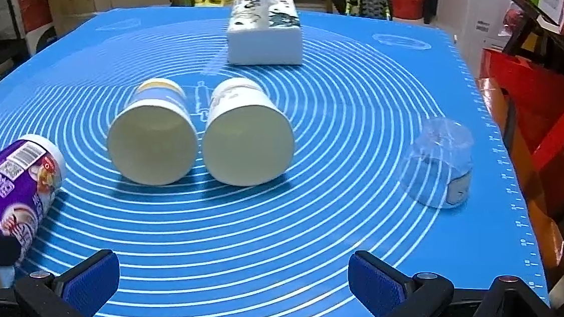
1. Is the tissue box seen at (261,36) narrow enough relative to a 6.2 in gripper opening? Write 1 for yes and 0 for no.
1
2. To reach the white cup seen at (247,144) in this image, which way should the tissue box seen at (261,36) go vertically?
Down
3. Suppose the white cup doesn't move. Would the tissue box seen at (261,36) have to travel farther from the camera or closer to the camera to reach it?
Closer
